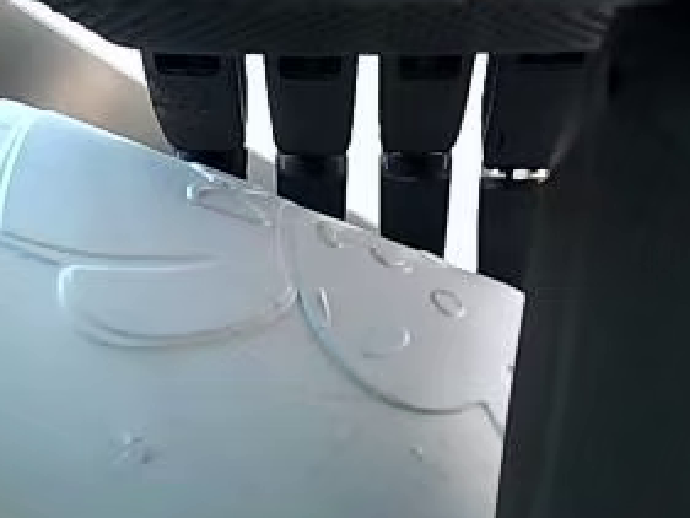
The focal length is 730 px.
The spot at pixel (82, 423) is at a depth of 67 mm.
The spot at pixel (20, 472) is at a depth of 65 mm.
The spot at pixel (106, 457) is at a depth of 67 mm.
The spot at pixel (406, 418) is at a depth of 76 mm.
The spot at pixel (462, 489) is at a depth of 74 mm.
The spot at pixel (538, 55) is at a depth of 107 mm.
